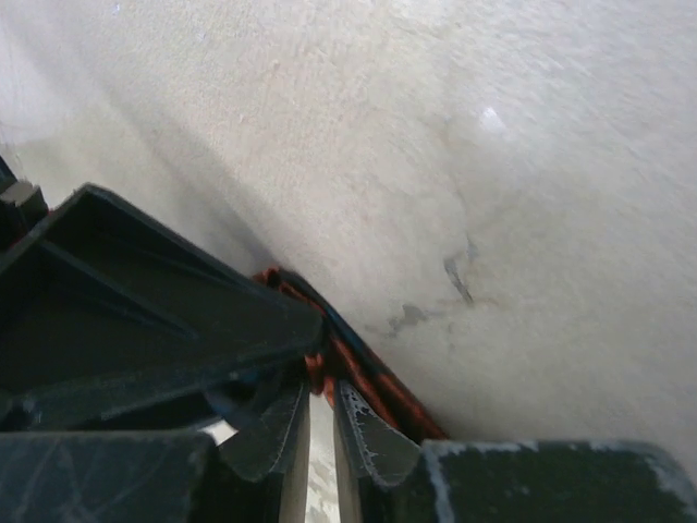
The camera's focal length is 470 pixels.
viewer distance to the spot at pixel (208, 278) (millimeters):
141
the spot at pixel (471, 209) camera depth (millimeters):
100
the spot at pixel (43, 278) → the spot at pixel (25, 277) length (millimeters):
6
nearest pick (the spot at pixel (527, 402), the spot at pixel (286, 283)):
spot at pixel (527, 402)
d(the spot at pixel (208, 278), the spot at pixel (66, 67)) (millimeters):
157
